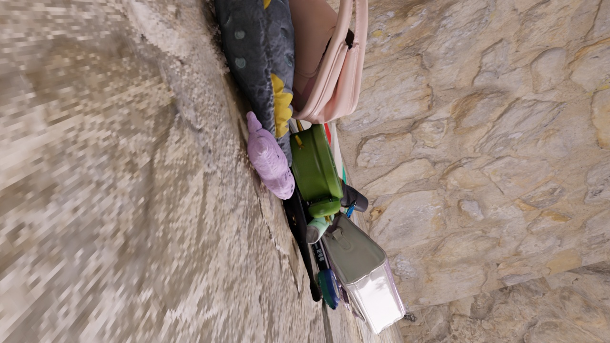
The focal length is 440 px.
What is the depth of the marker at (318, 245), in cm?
72.2
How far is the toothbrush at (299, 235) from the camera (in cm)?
59.7
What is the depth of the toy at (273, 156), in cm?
51.8
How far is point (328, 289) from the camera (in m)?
0.66
